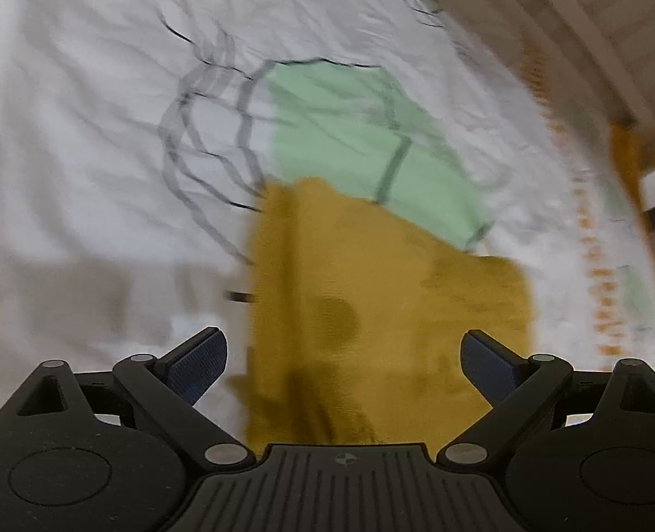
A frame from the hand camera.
the spot at [203, 92] distance from viewpoint (m): 0.232
the spot at [152, 395] distance from lens (m): 0.083
the spot at [46, 315] depth (from camera) (m): 0.130
camera range to the spot at [582, 187] (m): 0.620
deeper of the spot at [208, 3] and the spot at [318, 340]: spot at [208, 3]
camera range to the spot at [579, 293] (m): 0.424
dist the spot at [152, 395] to the spot at [582, 187] (m): 0.750
